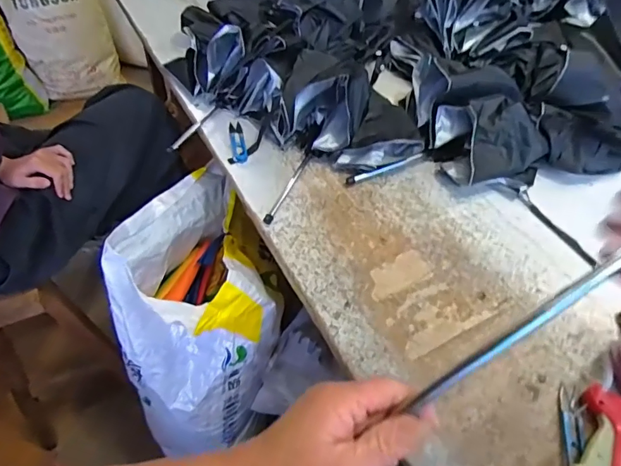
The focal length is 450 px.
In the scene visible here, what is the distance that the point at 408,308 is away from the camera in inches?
25.48

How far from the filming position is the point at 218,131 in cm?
87.6

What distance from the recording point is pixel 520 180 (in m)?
0.801

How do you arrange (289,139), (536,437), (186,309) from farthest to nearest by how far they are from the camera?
1. (289,139)
2. (186,309)
3. (536,437)

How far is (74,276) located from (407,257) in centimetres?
123.6

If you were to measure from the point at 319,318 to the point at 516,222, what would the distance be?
0.386m

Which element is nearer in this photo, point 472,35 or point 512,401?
point 512,401

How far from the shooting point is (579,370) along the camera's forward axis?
0.608m

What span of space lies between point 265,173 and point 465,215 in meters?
0.354

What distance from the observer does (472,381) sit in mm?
581

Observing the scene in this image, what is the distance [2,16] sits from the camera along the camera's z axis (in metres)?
2.029

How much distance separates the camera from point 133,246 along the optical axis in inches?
30.35

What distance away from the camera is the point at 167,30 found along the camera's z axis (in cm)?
109.8

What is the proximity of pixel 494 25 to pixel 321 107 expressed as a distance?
480mm

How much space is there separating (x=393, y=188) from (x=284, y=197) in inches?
7.62

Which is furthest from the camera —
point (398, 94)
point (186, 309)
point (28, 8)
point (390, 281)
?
point (28, 8)

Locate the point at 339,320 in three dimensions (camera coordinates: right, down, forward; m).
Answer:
(0.040, 0.121, 0.626)

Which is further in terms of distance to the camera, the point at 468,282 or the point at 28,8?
the point at 28,8

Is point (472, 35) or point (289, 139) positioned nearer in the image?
point (289, 139)

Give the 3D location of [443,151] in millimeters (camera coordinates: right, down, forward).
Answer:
(240, -147, 815)

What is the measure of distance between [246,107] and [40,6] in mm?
1721

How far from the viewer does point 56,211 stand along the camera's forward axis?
31.18 inches

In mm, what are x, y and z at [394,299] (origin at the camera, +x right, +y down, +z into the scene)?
(122, 97, 654)
